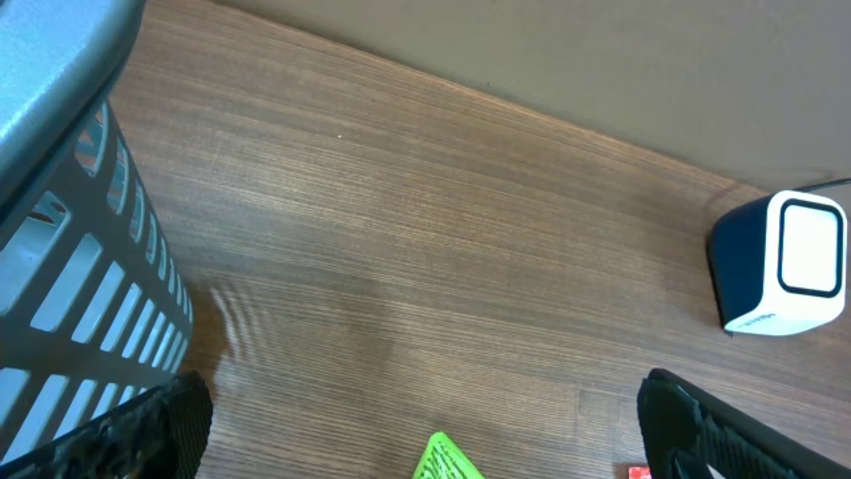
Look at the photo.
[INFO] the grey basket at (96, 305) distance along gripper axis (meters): 0.053
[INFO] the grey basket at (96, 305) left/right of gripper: left
